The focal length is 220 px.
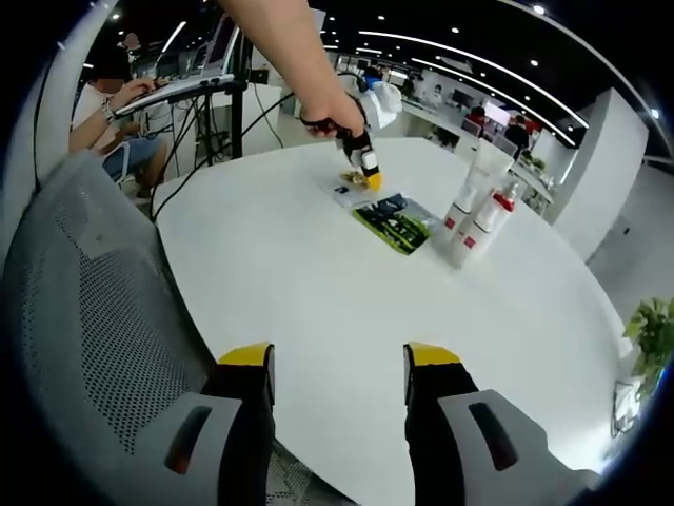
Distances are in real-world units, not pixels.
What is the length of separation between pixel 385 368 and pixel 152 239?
34.1 centimetres

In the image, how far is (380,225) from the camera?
1.151 feet

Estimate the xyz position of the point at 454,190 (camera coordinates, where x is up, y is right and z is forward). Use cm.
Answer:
(16.7, 32.8, 56.0)

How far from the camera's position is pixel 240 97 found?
1.664 feet

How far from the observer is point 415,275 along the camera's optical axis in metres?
0.293

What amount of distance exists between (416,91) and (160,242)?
19.225 feet

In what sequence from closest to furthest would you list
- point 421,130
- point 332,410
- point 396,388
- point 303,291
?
point 332,410 → point 396,388 → point 303,291 → point 421,130

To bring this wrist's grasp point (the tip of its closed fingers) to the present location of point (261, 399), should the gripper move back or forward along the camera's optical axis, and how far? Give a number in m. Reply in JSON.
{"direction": "back", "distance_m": 0.062}

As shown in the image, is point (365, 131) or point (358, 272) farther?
point (365, 131)

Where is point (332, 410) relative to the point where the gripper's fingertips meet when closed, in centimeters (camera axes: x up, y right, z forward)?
(-8.5, -1.7, 3.0)

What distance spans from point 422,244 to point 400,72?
5.871 metres

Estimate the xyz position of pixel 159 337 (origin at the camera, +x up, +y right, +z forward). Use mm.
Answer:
(-89, -179, 155)

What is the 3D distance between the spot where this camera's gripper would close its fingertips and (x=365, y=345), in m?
0.094

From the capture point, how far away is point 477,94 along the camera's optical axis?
343.6cm

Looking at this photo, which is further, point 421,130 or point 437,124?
point 421,130

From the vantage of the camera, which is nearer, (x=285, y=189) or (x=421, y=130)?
(x=285, y=189)

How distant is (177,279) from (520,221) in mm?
887

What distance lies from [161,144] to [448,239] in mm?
1657

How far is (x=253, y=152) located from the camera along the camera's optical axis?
1847 millimetres

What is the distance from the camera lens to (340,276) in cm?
26.6

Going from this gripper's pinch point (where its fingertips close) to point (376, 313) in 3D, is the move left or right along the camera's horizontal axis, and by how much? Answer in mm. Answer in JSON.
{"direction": "right", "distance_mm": 30}

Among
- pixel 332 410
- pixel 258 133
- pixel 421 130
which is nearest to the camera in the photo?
pixel 332 410

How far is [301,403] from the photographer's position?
157 millimetres

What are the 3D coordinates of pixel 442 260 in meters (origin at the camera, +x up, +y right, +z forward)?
(-0.019, 0.165, 0.328)

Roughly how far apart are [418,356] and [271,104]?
2.137 m

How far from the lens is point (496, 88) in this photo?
315.0 centimetres

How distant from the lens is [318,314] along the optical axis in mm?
224
